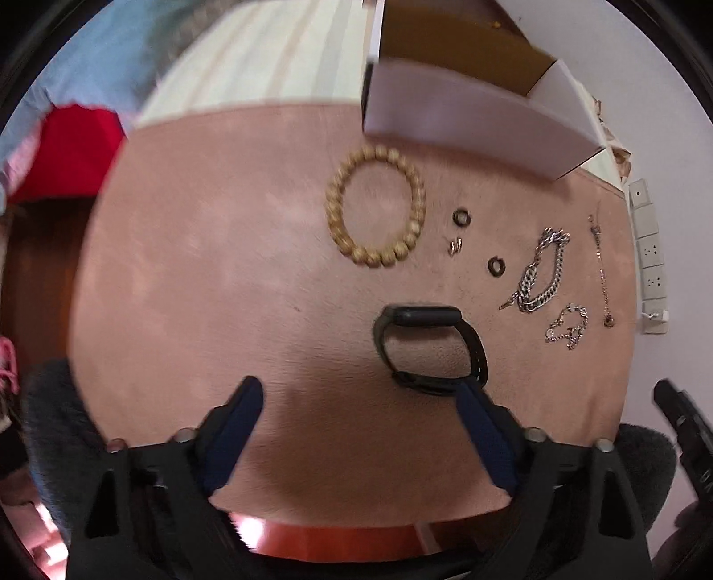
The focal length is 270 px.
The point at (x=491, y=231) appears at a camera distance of 0.175 meters.
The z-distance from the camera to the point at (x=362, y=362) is 0.162 meters.
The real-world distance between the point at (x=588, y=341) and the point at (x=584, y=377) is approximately 0.032 meters.
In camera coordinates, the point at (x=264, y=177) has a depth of 0.166 meters.
